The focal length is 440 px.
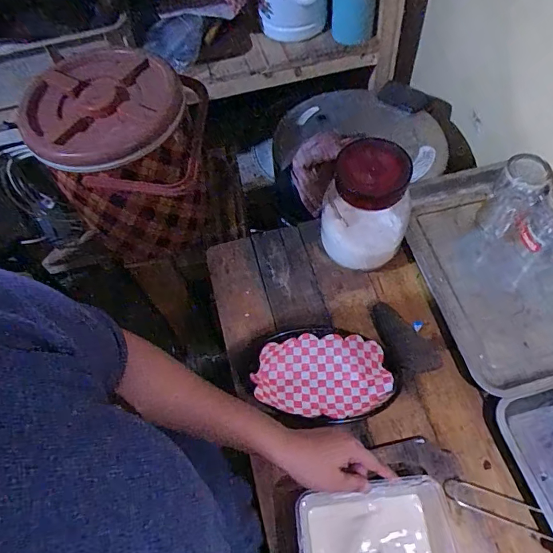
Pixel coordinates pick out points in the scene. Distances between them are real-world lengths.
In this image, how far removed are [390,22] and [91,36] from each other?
71.2cm

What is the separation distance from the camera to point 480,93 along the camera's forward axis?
1.016m

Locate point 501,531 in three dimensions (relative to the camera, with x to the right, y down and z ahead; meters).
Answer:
(0.279, 0.316, 0.551)

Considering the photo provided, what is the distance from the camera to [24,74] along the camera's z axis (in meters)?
1.014

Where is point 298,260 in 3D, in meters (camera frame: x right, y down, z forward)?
(0.038, -0.028, 0.772)

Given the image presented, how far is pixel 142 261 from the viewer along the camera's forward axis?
3.170ft

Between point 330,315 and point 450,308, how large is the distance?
7.33 inches

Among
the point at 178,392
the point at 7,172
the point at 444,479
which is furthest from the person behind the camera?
the point at 7,172

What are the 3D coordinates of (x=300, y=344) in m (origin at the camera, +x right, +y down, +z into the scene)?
(0.037, 0.103, 0.667)

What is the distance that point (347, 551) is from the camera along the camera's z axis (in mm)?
530

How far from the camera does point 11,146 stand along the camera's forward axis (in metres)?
1.183

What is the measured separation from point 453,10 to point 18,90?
1.024m

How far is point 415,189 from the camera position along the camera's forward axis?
0.779 metres

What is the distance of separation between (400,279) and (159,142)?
44.9 centimetres

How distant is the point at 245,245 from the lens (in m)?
0.771

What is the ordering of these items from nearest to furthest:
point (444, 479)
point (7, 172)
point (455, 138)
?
point (444, 479), point (455, 138), point (7, 172)

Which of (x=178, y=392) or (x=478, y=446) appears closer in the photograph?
(x=178, y=392)

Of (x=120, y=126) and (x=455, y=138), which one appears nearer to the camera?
(x=120, y=126)

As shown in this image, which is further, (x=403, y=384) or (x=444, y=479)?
(x=403, y=384)

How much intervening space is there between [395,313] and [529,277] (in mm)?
242

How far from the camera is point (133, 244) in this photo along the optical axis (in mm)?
904

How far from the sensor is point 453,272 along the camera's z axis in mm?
715

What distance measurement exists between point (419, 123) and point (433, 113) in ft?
0.245
